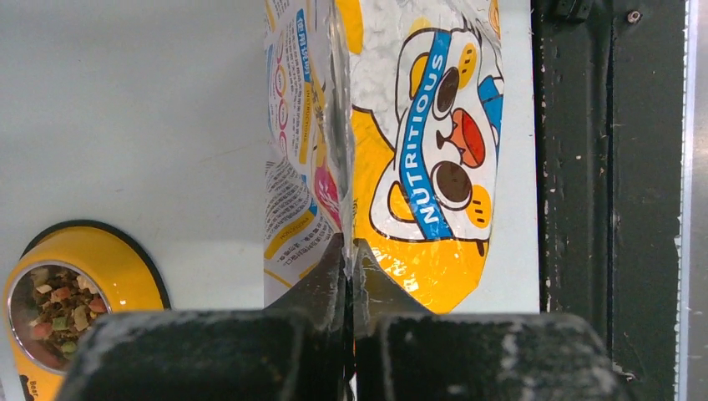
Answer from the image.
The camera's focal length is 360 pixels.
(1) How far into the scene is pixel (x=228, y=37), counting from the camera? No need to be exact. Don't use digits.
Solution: thirty-eight centimetres
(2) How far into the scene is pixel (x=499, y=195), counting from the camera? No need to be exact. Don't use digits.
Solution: thirty-six centimetres
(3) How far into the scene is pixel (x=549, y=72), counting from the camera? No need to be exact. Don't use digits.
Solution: thirty-four centimetres
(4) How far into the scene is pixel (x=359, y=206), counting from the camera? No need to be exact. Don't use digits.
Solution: fifteen centimetres
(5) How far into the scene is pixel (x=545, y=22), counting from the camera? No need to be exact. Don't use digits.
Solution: thirty-three centimetres
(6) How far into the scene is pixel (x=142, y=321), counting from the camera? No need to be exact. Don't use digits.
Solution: three centimetres
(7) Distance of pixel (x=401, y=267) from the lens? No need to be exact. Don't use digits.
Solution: seventeen centimetres
